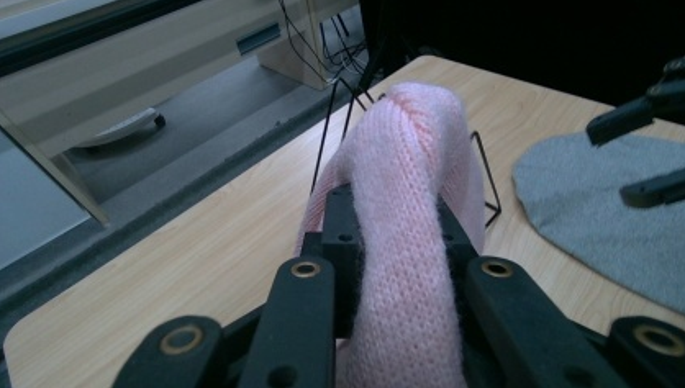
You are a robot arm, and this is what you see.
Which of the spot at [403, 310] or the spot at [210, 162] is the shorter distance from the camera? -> The spot at [403, 310]
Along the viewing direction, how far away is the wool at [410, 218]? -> 8.2 cm
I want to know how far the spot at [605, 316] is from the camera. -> 33.3 cm
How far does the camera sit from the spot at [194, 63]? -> 134.2 cm
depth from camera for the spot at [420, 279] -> 7.6 cm
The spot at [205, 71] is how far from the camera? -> 138.7 cm
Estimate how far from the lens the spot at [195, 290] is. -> 41.6 cm
